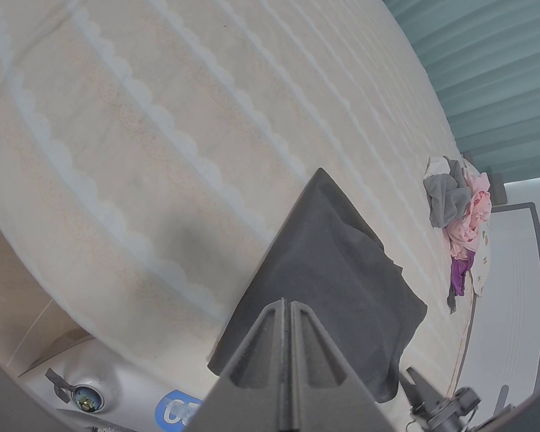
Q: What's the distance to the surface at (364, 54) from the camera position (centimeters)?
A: Roughly 35cm from the viewpoint.
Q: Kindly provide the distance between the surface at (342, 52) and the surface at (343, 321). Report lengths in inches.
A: Roughly 17in.
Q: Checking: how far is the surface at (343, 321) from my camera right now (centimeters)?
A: 21cm.
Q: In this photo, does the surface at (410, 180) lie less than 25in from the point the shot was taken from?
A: Yep
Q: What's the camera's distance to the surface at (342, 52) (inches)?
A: Roughly 12in from the viewpoint.
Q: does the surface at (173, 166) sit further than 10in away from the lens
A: Nope
